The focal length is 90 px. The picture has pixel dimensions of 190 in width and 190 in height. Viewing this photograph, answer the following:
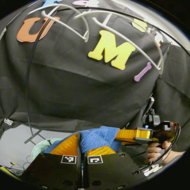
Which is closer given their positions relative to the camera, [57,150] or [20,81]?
[57,150]

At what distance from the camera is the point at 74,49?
0.46m

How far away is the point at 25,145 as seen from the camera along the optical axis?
0.57 metres

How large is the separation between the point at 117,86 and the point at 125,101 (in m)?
0.23

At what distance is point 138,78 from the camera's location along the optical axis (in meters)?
0.70

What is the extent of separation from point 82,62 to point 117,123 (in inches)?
36.43

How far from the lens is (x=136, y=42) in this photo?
1.720ft

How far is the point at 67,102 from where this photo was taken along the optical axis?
75.5 cm

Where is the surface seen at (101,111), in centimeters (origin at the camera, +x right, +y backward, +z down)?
(7.9, -93.6, 21.1)

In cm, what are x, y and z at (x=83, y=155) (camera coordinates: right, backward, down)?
(-1.0, -7.4, 8.0)

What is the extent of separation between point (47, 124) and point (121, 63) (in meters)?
1.15

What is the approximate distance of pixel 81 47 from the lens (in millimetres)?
465

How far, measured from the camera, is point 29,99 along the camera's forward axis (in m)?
0.61

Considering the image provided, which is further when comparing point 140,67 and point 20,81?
point 140,67

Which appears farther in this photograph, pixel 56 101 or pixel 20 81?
pixel 56 101

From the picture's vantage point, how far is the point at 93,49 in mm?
492

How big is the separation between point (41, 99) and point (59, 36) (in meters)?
0.62
